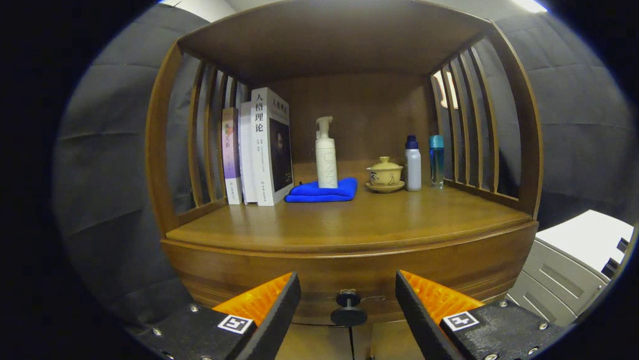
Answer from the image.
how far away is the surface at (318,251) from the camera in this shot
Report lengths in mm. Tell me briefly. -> Depth: 199 mm.
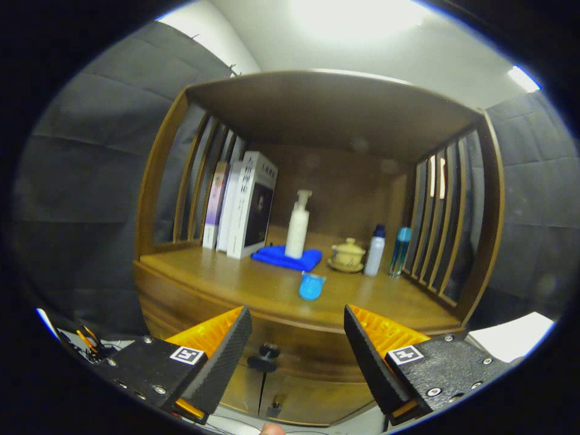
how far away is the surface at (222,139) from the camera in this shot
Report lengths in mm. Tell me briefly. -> Depth: 443 mm.
